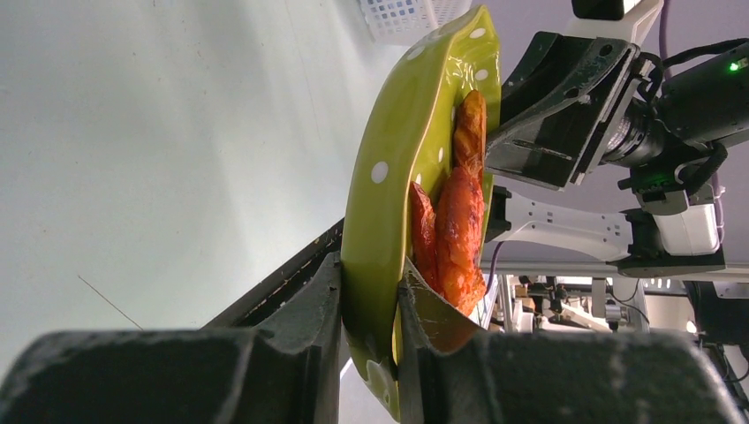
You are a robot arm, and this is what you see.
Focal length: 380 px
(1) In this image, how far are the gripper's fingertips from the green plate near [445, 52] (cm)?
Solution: 8.0 cm in a straight line.
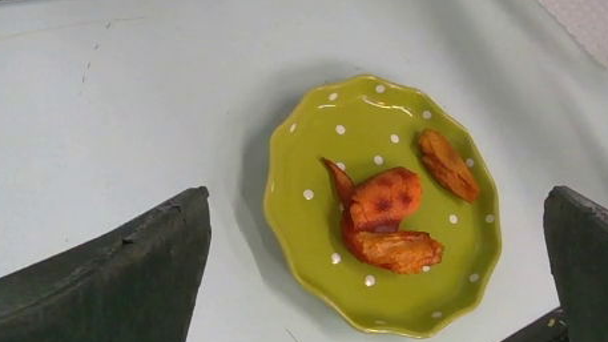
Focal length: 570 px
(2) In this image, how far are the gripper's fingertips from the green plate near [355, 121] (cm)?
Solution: 29.9 cm in a straight line.
